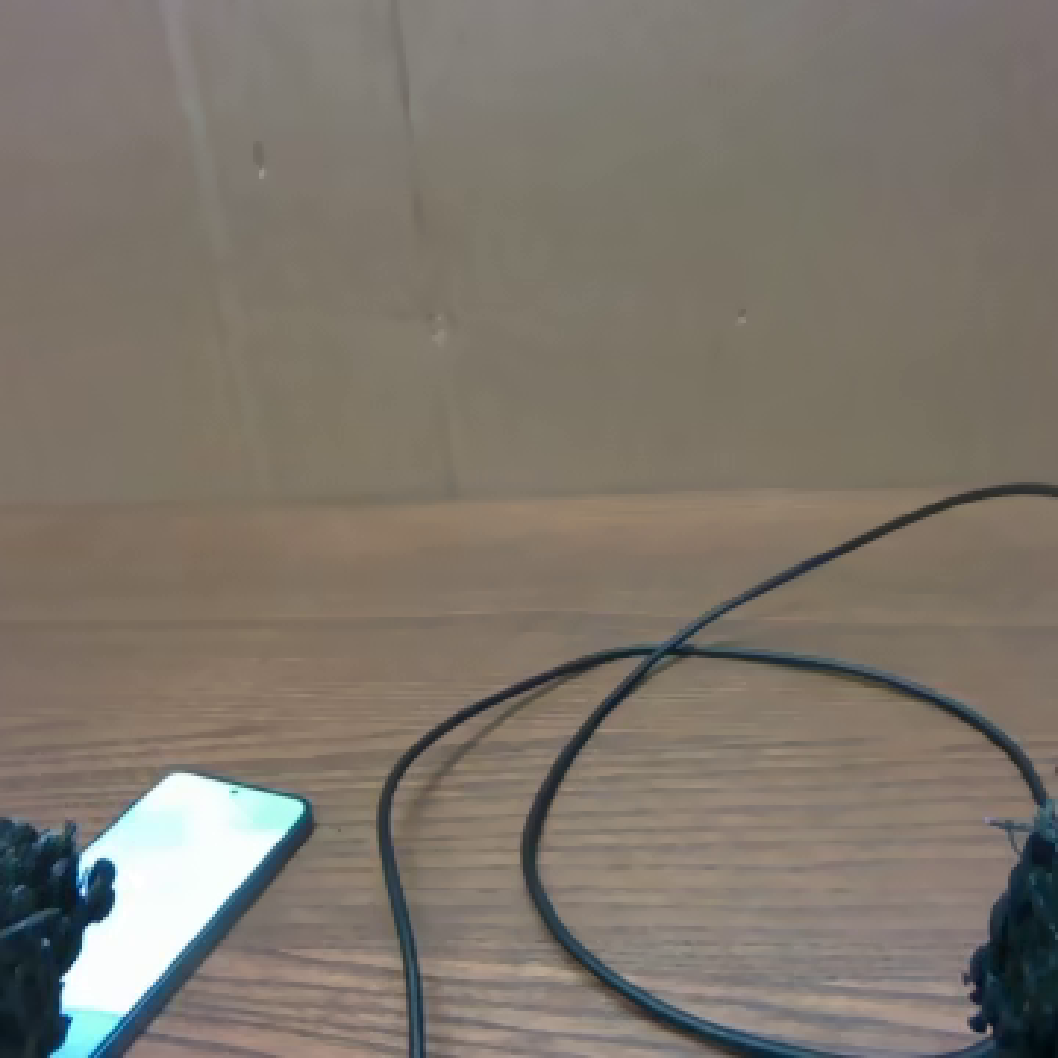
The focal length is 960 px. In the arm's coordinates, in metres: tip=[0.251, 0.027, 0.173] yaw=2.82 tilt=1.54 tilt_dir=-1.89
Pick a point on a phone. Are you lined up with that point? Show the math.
Phone: pixel (201, 839)
Where the gripper would land if lowered vertically: below the picture
Error right in the picture ≈ -0.151 m
Error up in the picture ≈ 0.203 m
Picture right, in the arm's axes = (cos(yaw), sin(yaw)) = (cos(2.82), sin(2.82)) = (-0.949, 0.316)
Picture up, in the arm's axes = (-sin(yaw), cos(yaw)) = (-0.316, -0.949)
Move = error right * picture right + error up * picture up = -0.151 * (-0.949, 0.316) + 0.203 * (-0.316, -0.949) = (0.079, -0.240) m
New position = tip + move = (0.251, 0.027) + (0.079, -0.240) = (0.330, -0.213) m
Distance to move = sqrt(0.079^2 + (-0.240)^2) = 0.253 m
Lined up (within 0.02 m)? 0.253 >= 0.02, so no
